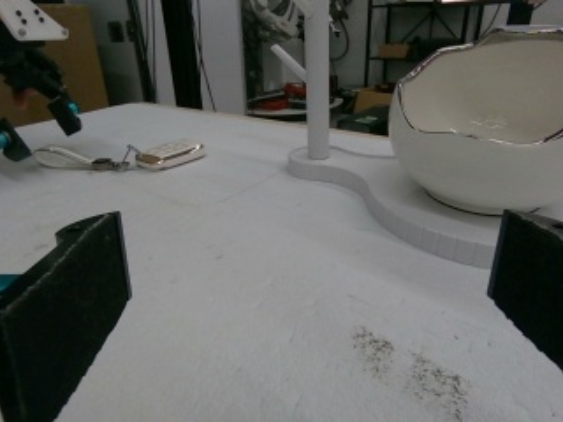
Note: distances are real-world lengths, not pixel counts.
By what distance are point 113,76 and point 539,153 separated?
2.487 meters

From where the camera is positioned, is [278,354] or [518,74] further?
[518,74]

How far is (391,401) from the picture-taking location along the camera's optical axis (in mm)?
146

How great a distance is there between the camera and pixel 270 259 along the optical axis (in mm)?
235

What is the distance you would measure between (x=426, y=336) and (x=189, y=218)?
182mm

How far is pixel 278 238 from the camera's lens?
257 millimetres

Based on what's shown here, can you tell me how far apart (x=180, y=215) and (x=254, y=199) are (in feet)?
0.199

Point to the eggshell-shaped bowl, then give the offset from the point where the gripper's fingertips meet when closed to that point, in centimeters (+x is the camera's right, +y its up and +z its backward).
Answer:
(514,113), offset (16.4, 7.7, -16.8)

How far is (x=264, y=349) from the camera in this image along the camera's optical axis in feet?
0.562

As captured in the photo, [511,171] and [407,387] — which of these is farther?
[511,171]

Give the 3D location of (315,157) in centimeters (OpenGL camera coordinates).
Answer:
(3.1, 5.0, -35.5)

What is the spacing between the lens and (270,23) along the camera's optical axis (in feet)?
8.775

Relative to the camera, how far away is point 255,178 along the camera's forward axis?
35.2 cm

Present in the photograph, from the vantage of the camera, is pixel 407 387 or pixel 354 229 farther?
pixel 354 229

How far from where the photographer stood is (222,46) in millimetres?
2277

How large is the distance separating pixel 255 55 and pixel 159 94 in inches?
62.27

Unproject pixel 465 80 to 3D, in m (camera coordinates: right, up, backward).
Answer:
(0.137, 0.098, -0.290)

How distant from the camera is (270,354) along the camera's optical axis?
0.169 meters
